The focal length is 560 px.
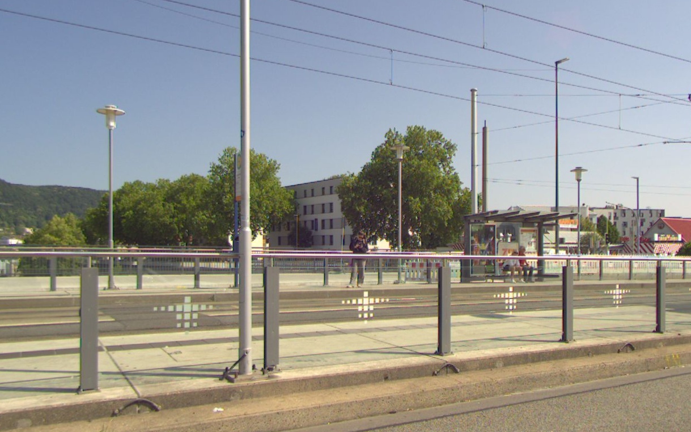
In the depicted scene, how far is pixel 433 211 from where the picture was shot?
72288 millimetres

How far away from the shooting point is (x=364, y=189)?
76.9 meters

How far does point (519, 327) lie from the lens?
24.5ft

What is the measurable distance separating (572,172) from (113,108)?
17.8m

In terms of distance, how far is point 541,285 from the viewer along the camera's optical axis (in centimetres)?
1839

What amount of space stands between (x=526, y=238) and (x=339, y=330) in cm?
1646

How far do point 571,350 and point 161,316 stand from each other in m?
6.32

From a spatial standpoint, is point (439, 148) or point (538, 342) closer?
point (538, 342)

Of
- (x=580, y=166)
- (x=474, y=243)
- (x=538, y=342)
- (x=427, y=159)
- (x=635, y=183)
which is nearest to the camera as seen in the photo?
(x=538, y=342)

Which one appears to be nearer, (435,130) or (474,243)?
(474,243)

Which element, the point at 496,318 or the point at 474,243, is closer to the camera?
the point at 496,318

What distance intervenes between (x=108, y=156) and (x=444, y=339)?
1135 cm

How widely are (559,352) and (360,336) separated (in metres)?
2.34

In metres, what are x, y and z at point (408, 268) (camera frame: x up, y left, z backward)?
(-2.40, -3.00, -26.58)

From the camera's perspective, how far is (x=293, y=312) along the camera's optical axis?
1017 centimetres

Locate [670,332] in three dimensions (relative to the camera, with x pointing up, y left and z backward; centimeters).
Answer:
(-155, -447, -764)

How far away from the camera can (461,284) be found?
16827 millimetres

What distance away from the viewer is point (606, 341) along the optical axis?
7.00 metres

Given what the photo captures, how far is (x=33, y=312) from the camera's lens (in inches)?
381

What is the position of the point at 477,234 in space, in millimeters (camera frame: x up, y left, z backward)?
(-654, -4809, -20341)

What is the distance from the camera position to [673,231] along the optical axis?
73295 mm

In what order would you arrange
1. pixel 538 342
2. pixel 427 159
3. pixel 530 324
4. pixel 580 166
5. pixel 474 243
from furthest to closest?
pixel 427 159 > pixel 580 166 > pixel 474 243 > pixel 530 324 > pixel 538 342

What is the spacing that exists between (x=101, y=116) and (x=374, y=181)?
63.7 metres
